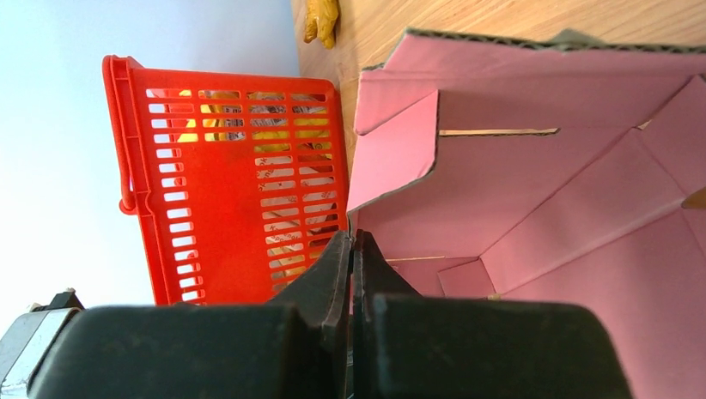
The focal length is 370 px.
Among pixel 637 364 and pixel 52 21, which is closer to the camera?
pixel 637 364

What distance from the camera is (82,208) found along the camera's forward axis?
0.676m

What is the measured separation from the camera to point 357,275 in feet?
0.317

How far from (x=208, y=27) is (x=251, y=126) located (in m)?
0.417

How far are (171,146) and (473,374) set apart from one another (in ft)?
1.346

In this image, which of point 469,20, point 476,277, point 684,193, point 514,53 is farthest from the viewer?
point 476,277

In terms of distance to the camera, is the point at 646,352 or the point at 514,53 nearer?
the point at 514,53

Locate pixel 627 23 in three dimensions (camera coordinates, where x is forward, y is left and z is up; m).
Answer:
(0.119, -0.089, 0.057)

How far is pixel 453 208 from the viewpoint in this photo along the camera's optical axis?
0.169m

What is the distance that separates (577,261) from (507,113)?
0.081 metres

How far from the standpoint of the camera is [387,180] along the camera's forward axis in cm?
10.6

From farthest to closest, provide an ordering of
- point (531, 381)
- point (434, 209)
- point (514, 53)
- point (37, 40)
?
point (37, 40), point (434, 209), point (514, 53), point (531, 381)

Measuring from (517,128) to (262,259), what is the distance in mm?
364

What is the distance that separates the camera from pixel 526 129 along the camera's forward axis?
0.122 meters

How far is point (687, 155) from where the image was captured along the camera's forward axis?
110 millimetres

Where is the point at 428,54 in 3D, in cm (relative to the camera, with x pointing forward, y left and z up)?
(8.7, -1.8, 3.4)

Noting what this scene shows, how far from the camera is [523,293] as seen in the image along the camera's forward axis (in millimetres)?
190

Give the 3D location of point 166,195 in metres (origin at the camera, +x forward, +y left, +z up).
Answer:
(0.393, 0.200, 0.005)

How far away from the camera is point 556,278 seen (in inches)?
6.53

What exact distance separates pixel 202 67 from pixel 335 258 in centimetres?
71.9

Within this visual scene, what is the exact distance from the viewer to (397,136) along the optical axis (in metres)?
0.107

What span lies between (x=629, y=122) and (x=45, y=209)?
33.20 inches

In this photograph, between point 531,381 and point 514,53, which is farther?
point 514,53
